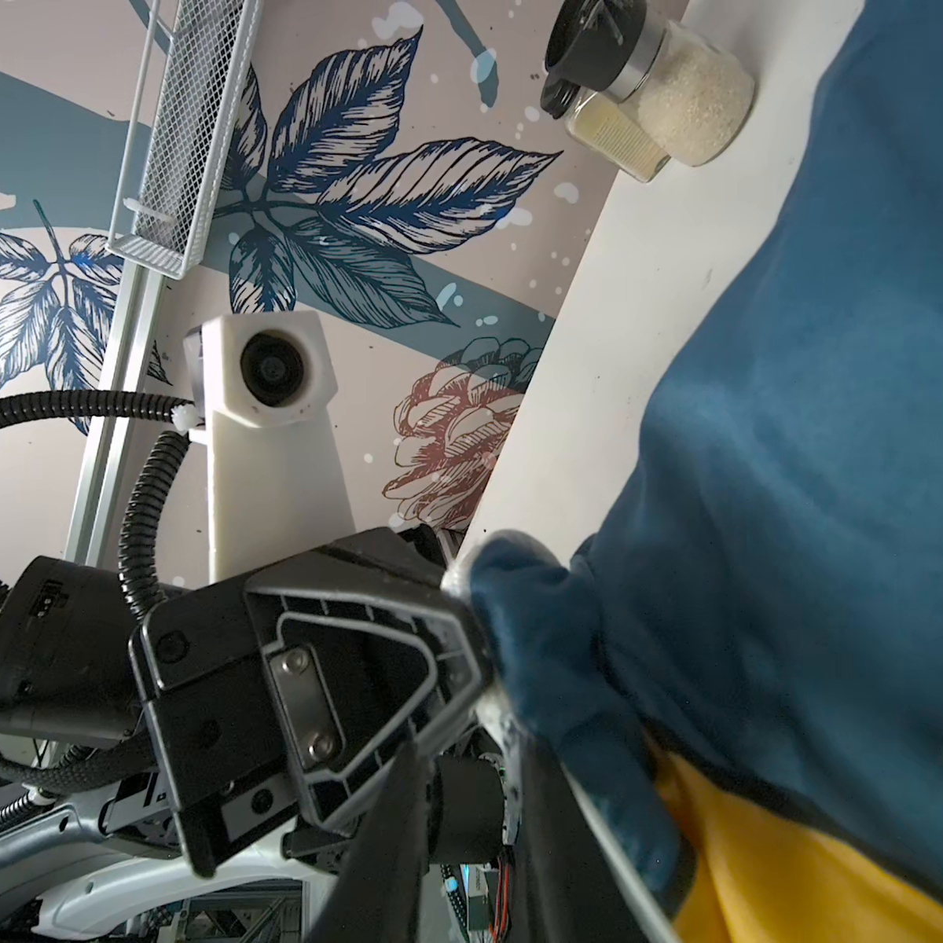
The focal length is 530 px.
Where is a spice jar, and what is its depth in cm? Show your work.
Location: (583, 109)
Edge pixels: (543, 86), (662, 167)
Size in pixels = √((662 − 543)² + (167 − 86)²) = 144 px
Physical size ≈ 11.0 cm
Distance = focal length × physical size ÷ size in pixels = 530 × 11.0 ÷ 144 = 40.5 cm
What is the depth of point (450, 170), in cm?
52.9
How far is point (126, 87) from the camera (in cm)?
43.3
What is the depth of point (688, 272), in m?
0.371
